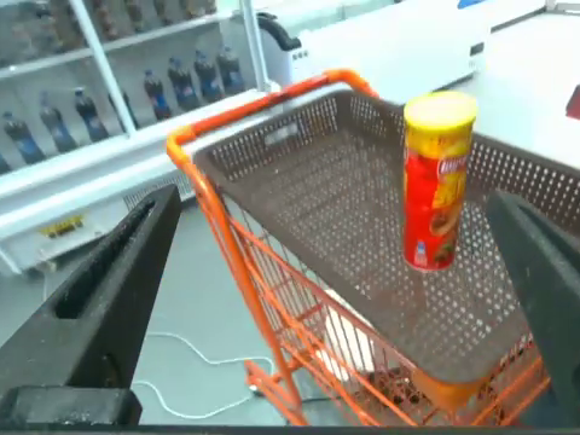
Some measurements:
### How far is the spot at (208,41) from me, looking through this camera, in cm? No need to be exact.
The depth is 161 centimetres.

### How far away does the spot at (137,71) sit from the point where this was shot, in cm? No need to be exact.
Its depth is about 155 centimetres.

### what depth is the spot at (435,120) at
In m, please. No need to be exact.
Looks like 0.37 metres.

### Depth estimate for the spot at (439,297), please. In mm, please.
461 millimetres.

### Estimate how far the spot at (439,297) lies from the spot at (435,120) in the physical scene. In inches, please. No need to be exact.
About 8 inches.

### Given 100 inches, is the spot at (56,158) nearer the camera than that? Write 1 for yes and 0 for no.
1

